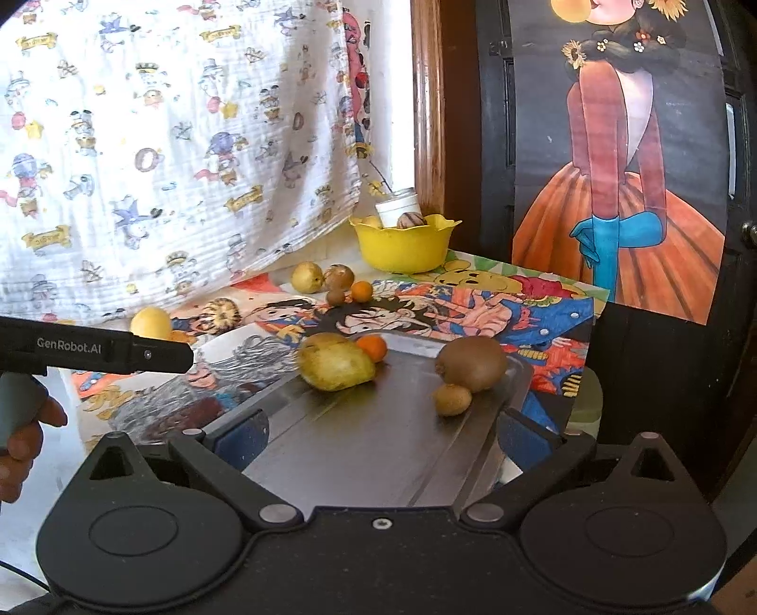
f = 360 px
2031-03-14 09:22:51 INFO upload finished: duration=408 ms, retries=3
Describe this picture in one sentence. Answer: A black gripper faces a table with a colourful cartoon cover, a metal tray, several round fruit-like items and a yellow bowl, with a patterned curtain and a large poster of a woman behind.
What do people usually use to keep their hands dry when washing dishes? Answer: Rubber gloves
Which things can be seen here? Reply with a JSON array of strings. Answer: ["gripper", "hand", "metal tray", "fruit-like items", "yellow bowl", "table with cartoon cover", "patterned curtain", "poster of a woman", "dark door"]
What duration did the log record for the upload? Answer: 408 ms
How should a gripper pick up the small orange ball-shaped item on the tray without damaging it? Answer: Close the jaws slowly around its middle and use only light pressure so it isn't squashed.
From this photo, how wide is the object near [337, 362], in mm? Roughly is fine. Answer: 58 mm
